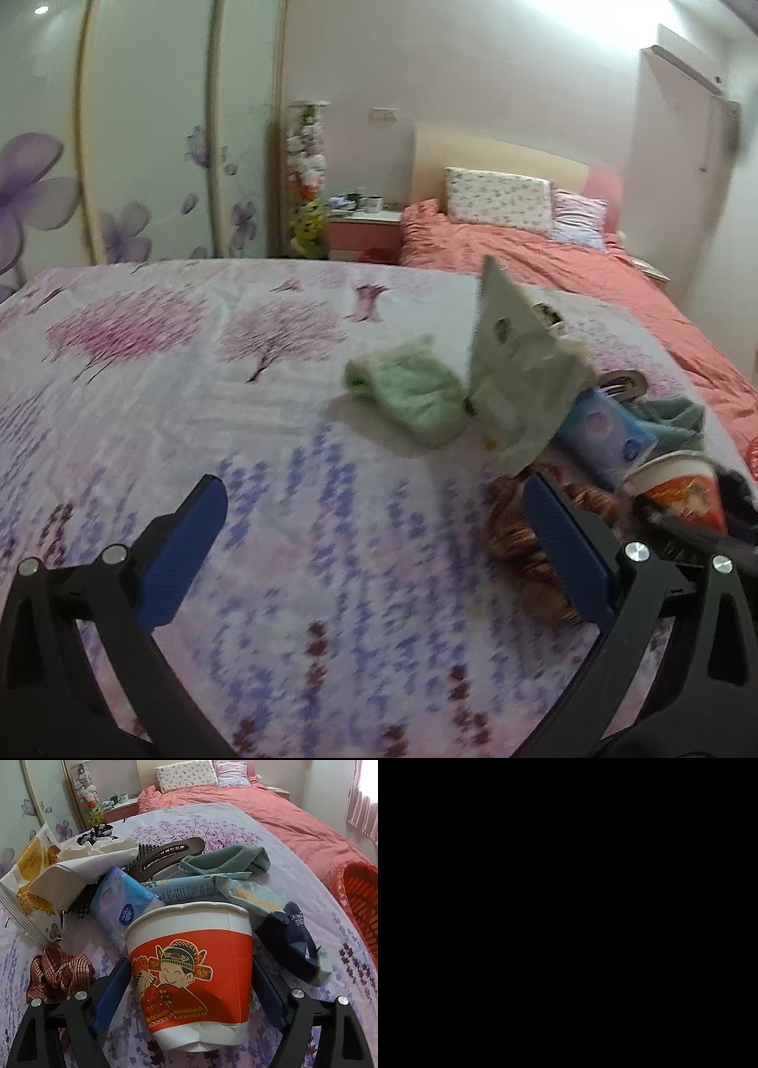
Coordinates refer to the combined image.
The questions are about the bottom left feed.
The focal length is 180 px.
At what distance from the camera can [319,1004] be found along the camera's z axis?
6.0 centimetres

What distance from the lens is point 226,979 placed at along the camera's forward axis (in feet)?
0.273

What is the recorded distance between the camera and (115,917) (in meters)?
0.128

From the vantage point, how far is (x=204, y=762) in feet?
4.709

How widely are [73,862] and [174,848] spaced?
118mm

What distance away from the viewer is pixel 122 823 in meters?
0.351

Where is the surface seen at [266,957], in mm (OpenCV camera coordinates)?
(62, 35, 126)

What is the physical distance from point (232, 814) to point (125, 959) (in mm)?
349

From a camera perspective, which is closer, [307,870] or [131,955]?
[131,955]

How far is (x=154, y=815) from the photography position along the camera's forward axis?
1.170 ft

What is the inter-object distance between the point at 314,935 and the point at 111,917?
0.179 m

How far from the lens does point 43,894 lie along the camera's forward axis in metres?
0.113

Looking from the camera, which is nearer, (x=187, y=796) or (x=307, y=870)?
(x=307, y=870)

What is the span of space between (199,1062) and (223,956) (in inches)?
3.04

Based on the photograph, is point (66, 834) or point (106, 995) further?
point (66, 834)

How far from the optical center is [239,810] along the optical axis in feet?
1.103

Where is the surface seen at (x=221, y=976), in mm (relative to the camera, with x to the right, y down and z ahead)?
(17, 32, 83)
